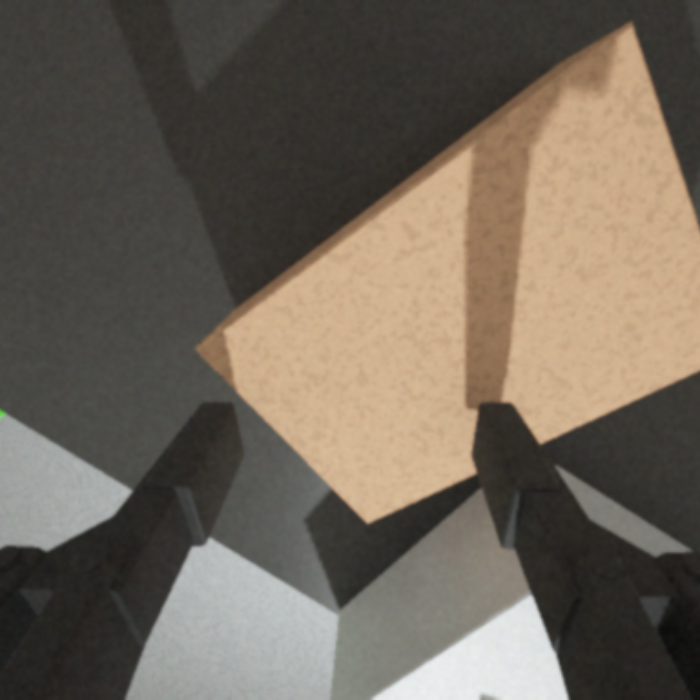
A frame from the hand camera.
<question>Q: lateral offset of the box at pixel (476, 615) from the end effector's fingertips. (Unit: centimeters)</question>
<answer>Should be 4.3 centimeters right.</answer>
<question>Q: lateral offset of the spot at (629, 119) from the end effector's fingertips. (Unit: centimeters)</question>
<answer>Should be 5.8 centimeters right.</answer>
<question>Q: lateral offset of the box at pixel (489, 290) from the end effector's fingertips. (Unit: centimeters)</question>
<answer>Should be 3.4 centimeters right.</answer>
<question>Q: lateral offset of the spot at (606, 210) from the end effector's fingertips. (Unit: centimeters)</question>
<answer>Should be 5.8 centimeters right.</answer>
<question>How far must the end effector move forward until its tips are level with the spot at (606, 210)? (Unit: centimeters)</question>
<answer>I'd say 0.8 centimeters.</answer>
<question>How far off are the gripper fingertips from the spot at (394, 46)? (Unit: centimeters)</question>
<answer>About 10.6 centimeters.</answer>
